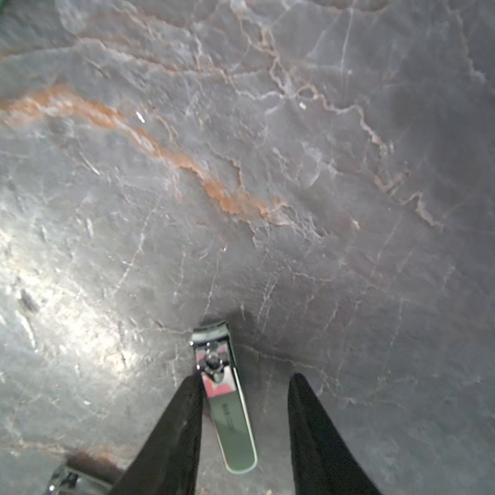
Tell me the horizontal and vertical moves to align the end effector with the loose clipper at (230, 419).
left: 0.6 cm, down: 1.1 cm

